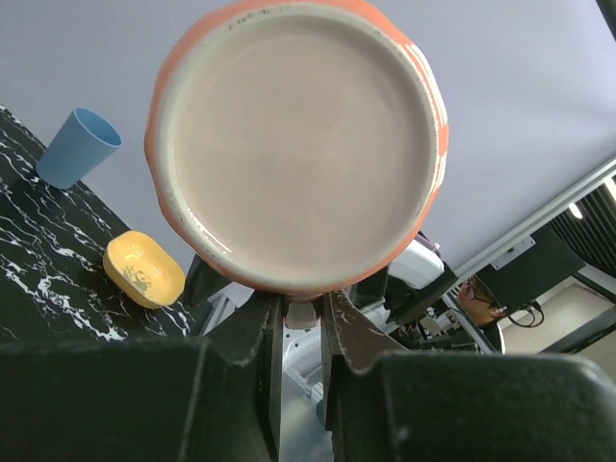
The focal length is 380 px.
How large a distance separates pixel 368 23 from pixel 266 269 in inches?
2.52

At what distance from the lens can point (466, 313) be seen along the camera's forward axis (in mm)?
993

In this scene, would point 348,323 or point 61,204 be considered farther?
point 61,204

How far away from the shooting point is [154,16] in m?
0.69

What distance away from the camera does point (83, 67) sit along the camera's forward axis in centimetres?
71.2

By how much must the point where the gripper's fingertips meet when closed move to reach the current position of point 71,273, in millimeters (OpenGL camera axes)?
(-347, -38, -396)

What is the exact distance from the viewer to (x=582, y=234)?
3.76 m

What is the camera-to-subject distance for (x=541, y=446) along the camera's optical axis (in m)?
0.03

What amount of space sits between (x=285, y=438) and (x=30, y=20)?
0.91m

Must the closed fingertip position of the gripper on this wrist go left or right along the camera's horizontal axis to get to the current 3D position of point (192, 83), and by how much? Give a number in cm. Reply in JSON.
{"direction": "left", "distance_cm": 2.4}

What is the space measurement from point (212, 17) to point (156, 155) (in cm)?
3.3

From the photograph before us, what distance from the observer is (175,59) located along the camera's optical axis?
0.267ft

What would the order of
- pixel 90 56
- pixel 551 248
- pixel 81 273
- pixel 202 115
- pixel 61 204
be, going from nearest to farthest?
pixel 202 115 → pixel 81 273 → pixel 61 204 → pixel 90 56 → pixel 551 248

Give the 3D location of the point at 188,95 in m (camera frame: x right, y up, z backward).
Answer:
(-0.027, 0.031, -0.083)

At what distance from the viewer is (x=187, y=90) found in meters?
0.08

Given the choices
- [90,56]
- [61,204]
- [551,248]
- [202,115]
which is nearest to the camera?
[202,115]

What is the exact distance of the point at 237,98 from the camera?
0.09 m

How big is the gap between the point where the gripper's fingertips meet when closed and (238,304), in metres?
0.77

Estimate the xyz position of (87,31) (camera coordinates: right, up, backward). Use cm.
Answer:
(-41.6, 38.0, -69.4)

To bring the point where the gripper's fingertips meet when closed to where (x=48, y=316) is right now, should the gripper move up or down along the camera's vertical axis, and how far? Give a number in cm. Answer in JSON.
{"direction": "down", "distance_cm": 8.4}

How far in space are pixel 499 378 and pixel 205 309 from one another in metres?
0.79

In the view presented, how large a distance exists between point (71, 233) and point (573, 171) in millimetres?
970

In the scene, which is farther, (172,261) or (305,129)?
(172,261)

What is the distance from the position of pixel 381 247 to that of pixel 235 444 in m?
0.06

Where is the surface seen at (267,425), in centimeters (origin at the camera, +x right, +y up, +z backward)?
(-1.0, -4.4, -8.6)

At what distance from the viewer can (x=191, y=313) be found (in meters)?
0.72

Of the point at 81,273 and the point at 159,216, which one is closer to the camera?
the point at 81,273
